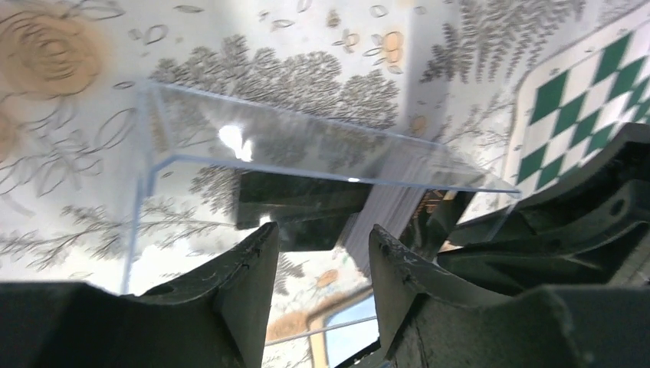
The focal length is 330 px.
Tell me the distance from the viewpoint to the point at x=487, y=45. approximately 201 mm
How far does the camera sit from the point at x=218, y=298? approximately 70 mm
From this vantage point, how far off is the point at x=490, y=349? approximately 46 mm
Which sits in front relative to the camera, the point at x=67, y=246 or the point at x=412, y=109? the point at x=67, y=246
